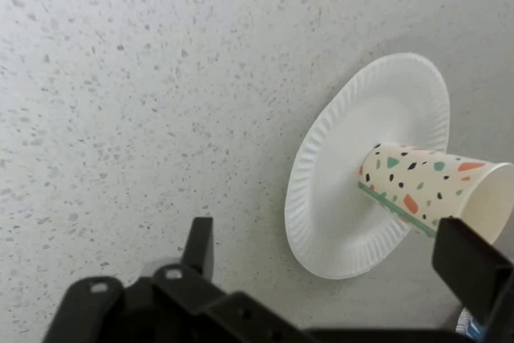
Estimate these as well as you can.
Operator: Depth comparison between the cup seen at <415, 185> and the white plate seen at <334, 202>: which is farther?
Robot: the white plate
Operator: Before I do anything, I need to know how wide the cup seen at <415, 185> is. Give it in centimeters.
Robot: Maybe 7.1 centimeters.
